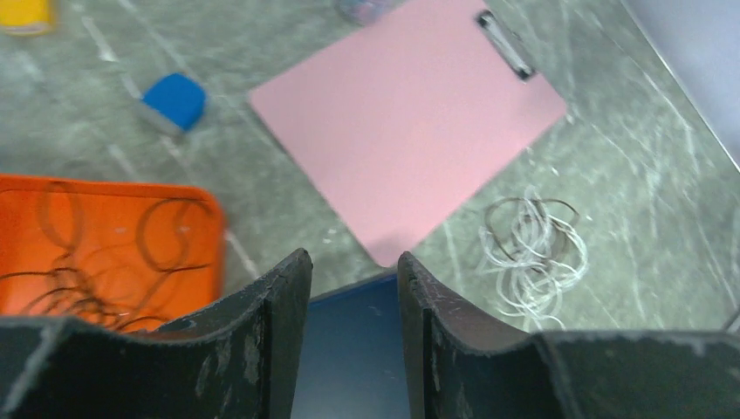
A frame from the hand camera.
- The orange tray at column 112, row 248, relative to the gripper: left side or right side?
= left
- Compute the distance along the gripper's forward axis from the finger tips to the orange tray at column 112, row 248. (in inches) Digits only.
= 3.5
